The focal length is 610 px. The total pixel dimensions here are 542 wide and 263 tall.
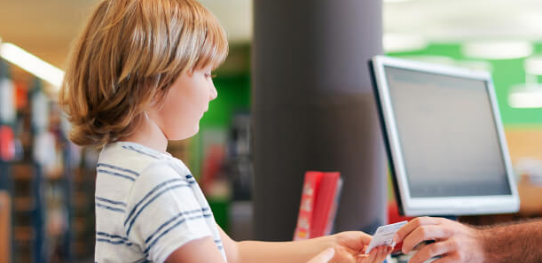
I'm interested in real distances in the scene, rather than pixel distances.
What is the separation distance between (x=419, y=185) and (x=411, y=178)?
30mm

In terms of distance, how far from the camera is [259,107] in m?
1.71

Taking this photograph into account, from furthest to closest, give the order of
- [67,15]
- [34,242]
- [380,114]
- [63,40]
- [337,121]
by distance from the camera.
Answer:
[63,40] > [67,15] > [34,242] > [337,121] > [380,114]

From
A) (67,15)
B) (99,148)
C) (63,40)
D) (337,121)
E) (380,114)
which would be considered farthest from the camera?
(63,40)

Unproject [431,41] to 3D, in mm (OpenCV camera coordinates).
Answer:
(2401, -1356, 9319)

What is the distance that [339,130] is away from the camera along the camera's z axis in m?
1.60

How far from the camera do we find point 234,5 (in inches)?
291

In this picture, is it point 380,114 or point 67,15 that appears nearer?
point 380,114

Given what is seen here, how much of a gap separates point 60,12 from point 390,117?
6777mm

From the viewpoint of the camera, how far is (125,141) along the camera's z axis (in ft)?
3.21

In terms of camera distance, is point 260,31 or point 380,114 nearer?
point 380,114

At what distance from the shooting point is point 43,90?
6909mm

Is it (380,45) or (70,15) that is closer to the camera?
(380,45)

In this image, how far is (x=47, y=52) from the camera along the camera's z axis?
31.4 feet

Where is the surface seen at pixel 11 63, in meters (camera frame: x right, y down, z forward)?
(-4.32, -1.14, 10.04)

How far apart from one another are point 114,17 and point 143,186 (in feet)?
0.96

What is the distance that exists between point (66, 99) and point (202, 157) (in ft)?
31.5

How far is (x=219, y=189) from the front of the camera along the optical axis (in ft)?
34.0

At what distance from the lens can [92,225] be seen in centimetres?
822

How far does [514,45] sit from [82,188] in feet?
21.4

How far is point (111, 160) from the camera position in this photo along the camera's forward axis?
928mm

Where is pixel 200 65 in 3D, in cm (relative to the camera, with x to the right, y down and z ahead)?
(-12, -11, 100)

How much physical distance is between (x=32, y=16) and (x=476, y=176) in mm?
7010
